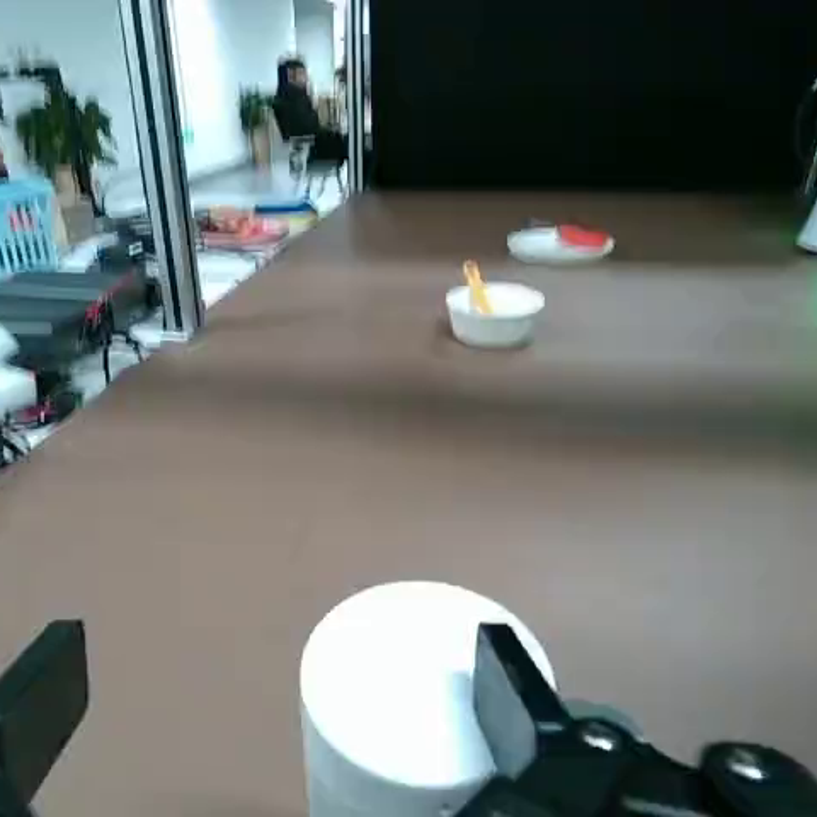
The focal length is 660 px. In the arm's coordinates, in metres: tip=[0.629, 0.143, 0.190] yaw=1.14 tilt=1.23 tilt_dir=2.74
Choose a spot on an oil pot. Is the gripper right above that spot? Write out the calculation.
Oil pot: at (411, 698)
Going straight down, the gripper lands at: (288, 660)
Gap right in the image ≈ 0.029 m
Gap up in the image ≈ -0.012 m
Image right, in the arm's axes = (cos(yaw), sin(yaw)) = (cos(1.14), sin(1.14)) = (0.418, 0.909)
Image up, in the arm's axes = (-sin(yaw), cos(yaw)) = (-0.909, 0.418)
Move = gap right * image right + gap up * image up = 0.029 * (0.418, 0.909) + (-0.012) * (-0.909, 0.418) = (0.023, 0.021) m
Target = tip + move = (0.629, 0.143) + (0.023, 0.021) = (0.652, 0.164) m
Length of the move = sqrt(0.023^2 + 0.021^2) = 0.031 m
Lined up (within 0.02 m)? 0.031 >= 0.02, so no
